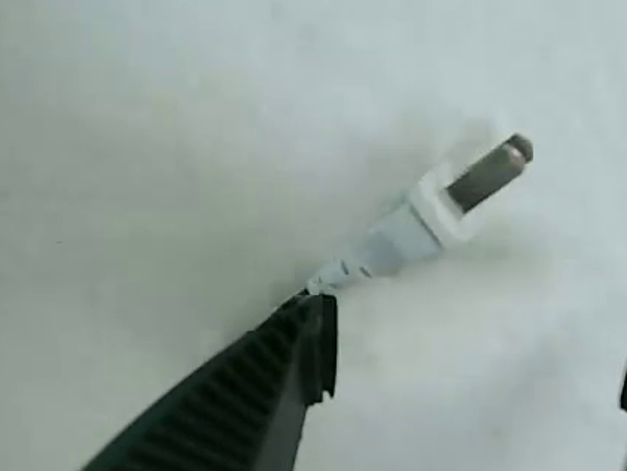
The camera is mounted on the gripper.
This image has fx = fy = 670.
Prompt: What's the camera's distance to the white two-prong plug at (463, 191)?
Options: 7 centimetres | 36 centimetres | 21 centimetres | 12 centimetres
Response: 12 centimetres

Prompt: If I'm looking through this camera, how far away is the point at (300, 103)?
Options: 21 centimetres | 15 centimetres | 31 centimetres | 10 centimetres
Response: 15 centimetres

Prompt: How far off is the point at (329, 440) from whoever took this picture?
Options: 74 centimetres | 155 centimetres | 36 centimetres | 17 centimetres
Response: 17 centimetres

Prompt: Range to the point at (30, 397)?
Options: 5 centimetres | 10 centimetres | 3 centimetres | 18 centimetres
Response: 18 centimetres

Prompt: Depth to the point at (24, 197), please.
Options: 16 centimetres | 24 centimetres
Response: 16 centimetres

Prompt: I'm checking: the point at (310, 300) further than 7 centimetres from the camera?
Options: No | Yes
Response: Yes

